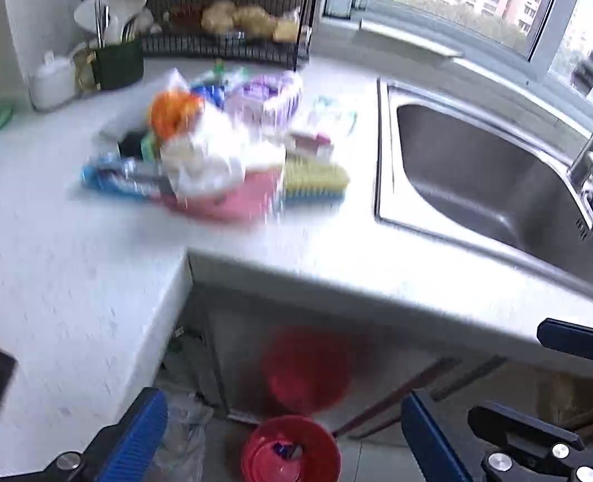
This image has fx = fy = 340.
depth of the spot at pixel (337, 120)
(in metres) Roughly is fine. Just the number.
0.39
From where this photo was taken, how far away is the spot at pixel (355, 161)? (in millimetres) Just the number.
384
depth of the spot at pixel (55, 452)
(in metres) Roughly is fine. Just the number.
0.14
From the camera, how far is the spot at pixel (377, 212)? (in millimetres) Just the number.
322
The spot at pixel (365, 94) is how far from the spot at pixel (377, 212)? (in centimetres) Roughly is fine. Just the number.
31
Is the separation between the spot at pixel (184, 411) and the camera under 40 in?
Yes.
